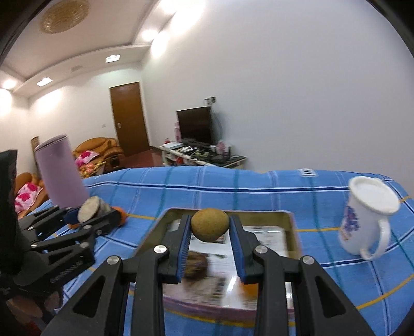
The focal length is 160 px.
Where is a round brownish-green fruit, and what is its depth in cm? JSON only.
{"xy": [210, 224], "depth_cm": 10.4}
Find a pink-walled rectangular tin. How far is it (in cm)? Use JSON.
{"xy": [207, 307], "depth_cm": 10.5}
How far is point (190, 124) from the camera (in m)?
1.976
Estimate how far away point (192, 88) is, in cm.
193.3
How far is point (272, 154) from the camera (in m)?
1.335
